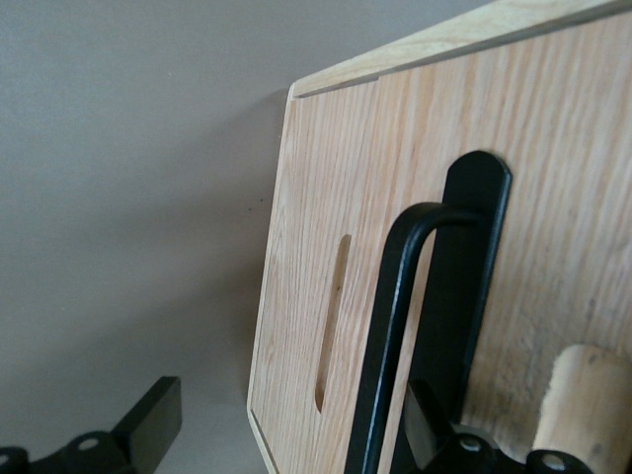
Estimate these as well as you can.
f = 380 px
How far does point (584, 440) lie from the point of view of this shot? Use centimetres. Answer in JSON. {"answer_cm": 10.7}
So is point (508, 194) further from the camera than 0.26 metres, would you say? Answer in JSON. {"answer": false}
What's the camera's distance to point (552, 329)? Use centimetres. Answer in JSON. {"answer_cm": 11.6}
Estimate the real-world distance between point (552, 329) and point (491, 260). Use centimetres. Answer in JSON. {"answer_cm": 2.9}
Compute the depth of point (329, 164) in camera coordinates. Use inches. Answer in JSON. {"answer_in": 10.2}
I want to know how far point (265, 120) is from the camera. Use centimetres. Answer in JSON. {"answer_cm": 34.6}
